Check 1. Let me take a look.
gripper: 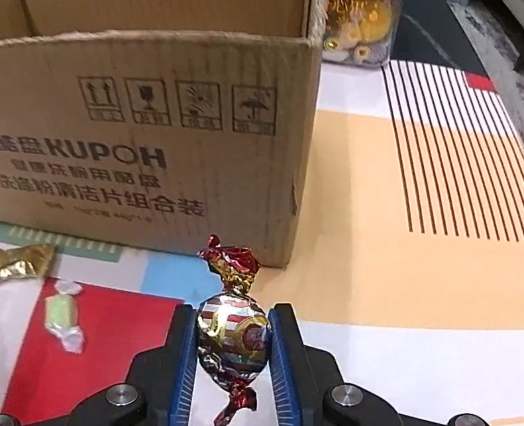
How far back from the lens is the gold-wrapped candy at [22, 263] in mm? 233
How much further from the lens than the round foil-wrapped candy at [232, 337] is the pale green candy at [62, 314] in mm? 110
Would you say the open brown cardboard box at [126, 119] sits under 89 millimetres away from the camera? Nope
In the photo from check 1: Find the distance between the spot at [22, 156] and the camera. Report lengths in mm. 192
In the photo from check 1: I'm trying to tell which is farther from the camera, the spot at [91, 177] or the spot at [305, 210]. spot at [305, 210]
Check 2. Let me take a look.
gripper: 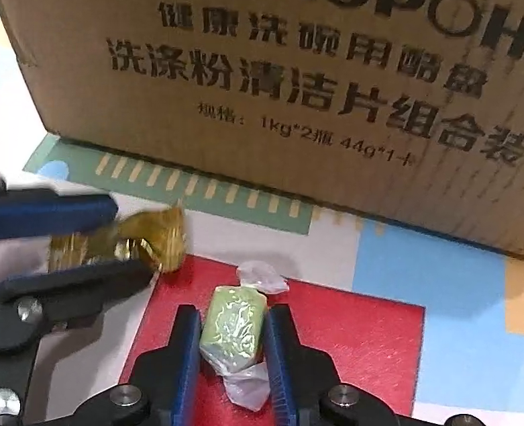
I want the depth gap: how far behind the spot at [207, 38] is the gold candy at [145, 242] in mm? 33
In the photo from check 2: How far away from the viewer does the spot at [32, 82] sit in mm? 137
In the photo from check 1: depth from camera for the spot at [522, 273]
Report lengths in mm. 249
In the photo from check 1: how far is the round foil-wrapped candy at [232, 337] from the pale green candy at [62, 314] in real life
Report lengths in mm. 156
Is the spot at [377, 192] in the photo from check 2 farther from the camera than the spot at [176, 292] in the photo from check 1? Nope
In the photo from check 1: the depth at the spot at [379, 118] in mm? 337
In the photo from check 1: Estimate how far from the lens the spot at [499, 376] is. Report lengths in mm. 207
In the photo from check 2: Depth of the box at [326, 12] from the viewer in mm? 89
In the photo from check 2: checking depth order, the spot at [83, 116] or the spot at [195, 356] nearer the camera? spot at [195, 356]
